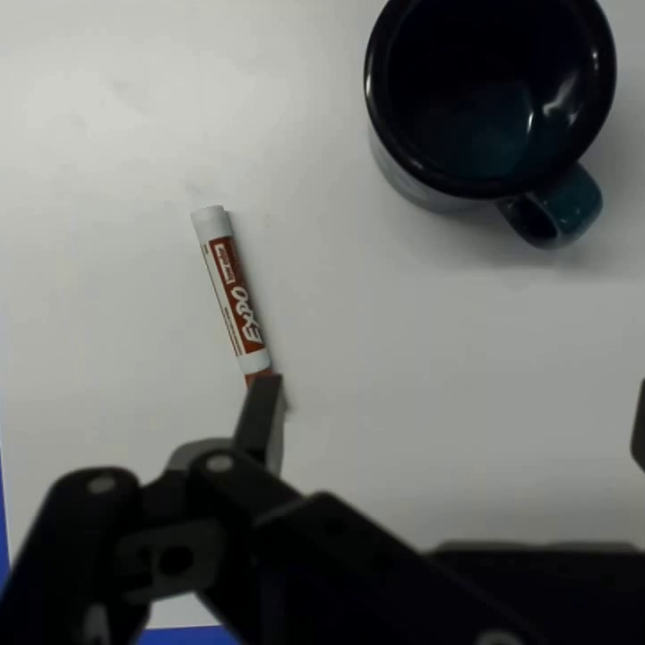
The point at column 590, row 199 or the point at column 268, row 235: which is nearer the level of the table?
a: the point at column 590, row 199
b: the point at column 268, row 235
b
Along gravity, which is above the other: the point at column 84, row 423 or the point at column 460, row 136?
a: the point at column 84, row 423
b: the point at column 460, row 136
b
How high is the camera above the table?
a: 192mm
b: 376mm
b
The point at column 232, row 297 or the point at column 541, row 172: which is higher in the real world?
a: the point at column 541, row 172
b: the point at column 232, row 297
a
